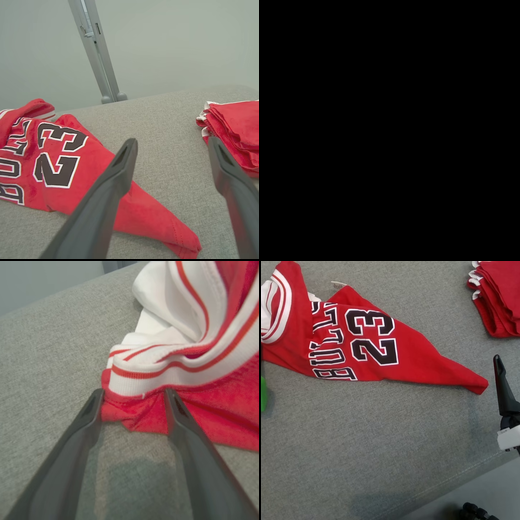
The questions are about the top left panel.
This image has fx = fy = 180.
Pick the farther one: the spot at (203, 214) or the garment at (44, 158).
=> The garment at (44, 158) lies farther out.
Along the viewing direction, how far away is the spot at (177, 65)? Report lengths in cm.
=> Looks like 63.5 cm.
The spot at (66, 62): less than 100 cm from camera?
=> Yep
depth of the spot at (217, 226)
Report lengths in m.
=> It's roughly 0.185 m from the lens.
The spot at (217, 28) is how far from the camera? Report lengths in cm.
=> Estimated at 55.4 cm.
